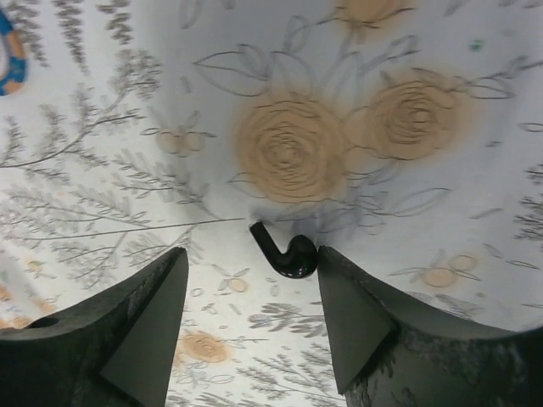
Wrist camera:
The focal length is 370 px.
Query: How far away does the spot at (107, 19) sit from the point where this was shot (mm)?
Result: 122 millimetres
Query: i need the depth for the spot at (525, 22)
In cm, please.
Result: 9.8 centimetres
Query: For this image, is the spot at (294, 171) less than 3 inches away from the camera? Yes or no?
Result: no
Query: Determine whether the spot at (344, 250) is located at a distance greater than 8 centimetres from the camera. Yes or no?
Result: yes
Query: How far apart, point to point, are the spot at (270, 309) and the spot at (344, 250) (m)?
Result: 0.056 metres
